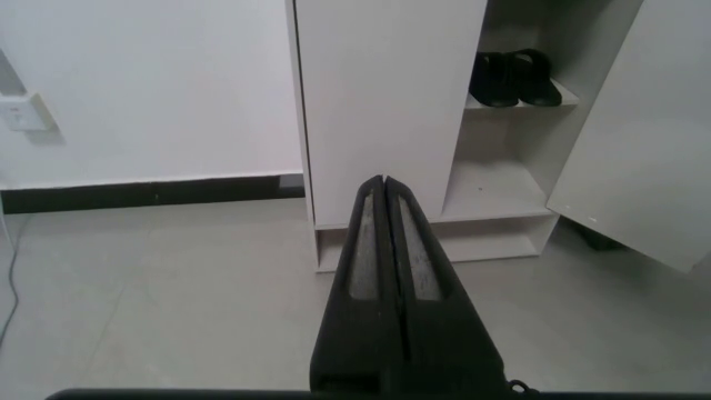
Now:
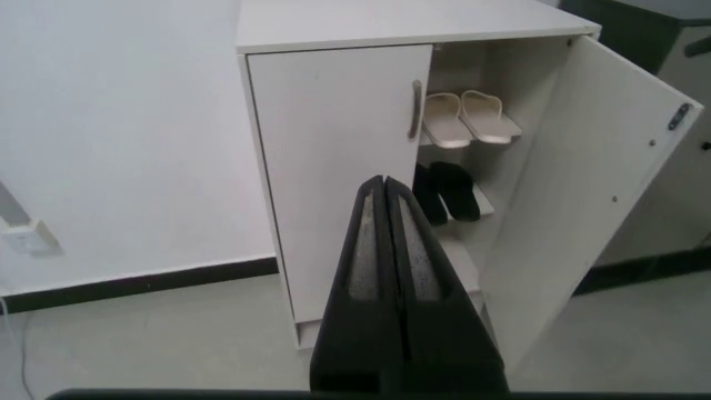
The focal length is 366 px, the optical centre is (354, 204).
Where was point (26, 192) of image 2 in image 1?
[19, 49]
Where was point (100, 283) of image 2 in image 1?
[103, 187]
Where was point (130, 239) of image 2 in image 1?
[137, 131]
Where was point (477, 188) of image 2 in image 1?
[557, 81]
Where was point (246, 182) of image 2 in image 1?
[271, 64]
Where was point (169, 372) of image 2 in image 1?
[167, 286]
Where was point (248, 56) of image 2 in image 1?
out of view
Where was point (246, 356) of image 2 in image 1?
[257, 277]
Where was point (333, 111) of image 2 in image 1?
out of view
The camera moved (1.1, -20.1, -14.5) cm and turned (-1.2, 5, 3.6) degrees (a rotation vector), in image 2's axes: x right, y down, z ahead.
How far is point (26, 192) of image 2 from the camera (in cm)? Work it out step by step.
Match in image 1: (19, 49)
Lens distortion: small
Without the rotation = (19, 49) rotated by (1.2, -5, -3.6) degrees = (-59, 50)
Parallax in y = 50 - 192 = -142 px
Pixels from centre = 50 - 204 = -154 px
Depth = (focal length · move down - pixels from centre · move ahead) / parallax = (366 · (-20.1) - (-154) · (-14.5)) / (-142) = (-7356.6 - 2233) / (-142) = -9589.6 / (-142) = 67.5 cm
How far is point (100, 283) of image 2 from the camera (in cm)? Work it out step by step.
Match in image 1: (103, 187)
Lens distortion: small
Without the rotation = (103, 187) rotated by (1.2, -5, -3.6) degrees = (52, 196)
Parallax in y = 196 - 283 = -87 px
Pixels from centre = 196 - 204 = -8 px
Depth = (focal length · move down - pixels from centre · move ahead) / parallax = (366 · (-20.1) - (-8) · (-14.5)) / (-87) = (-7356.6 - 116) / (-87) = -7472.6 / (-87) = 85.9 cm
